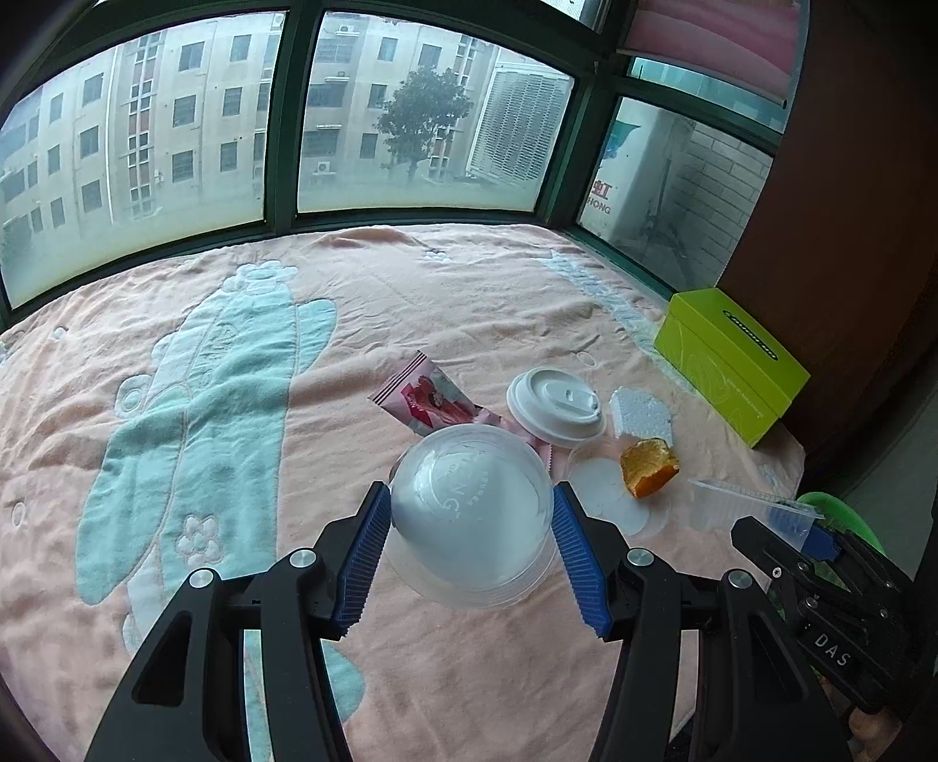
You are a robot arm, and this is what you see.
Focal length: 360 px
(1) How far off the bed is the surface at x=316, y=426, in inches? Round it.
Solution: 0 in
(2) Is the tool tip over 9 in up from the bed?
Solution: no
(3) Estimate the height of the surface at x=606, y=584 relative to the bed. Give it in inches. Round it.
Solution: 5 in
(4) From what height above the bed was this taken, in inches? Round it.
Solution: 8 in
